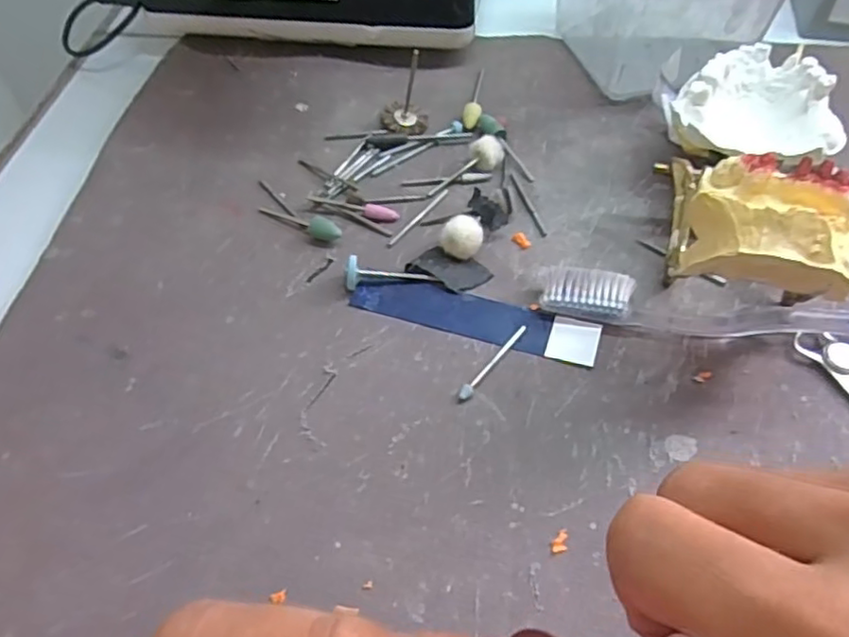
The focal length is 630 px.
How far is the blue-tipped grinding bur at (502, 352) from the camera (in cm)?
24.9
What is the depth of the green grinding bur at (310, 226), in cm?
29.4
